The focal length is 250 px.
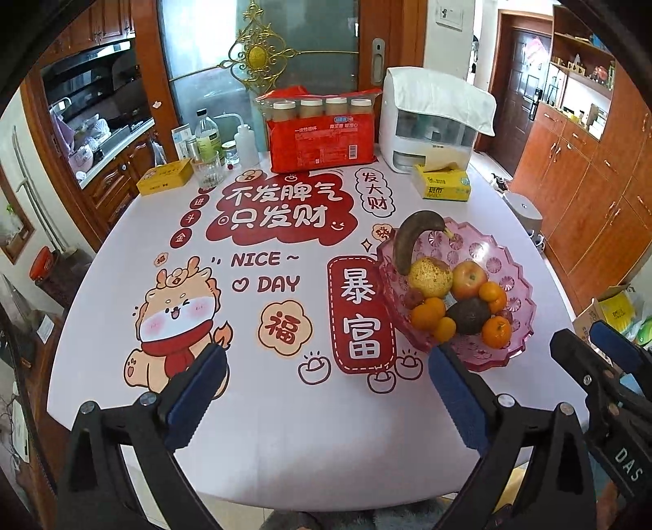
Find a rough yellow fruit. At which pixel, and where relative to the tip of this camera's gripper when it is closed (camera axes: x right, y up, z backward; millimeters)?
(429, 277), offset (152, 33, -210)

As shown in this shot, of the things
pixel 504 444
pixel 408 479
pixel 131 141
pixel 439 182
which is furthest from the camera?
pixel 131 141

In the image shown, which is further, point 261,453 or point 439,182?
point 439,182

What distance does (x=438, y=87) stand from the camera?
427mm

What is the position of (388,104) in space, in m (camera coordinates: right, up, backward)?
(0.162, 0.433, -0.510)

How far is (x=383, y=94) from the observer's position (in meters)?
0.530

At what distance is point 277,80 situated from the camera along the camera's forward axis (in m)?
0.571

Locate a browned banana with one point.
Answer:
[411, 236]

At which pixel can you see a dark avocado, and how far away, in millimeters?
(469, 316), 312 millimeters

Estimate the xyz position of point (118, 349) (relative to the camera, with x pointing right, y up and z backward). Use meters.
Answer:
(-0.374, -0.132, -0.327)

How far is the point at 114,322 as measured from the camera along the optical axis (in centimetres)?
36.0

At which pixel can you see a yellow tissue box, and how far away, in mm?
(442,183), 525 mm

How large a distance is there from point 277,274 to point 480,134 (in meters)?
3.385

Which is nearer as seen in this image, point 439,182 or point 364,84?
point 439,182

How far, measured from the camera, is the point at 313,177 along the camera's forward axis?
61.6 centimetres

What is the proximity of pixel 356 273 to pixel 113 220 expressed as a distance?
5.350 ft

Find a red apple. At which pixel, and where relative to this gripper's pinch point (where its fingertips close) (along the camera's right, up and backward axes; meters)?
(469, 279), offset (0.228, 0.030, -0.217)

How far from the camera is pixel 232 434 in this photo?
0.266 m

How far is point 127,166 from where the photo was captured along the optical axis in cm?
121.1

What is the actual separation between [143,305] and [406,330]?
0.455m

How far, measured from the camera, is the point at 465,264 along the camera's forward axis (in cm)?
35.7

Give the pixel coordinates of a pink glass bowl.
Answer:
[518, 281]

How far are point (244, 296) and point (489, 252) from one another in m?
0.439
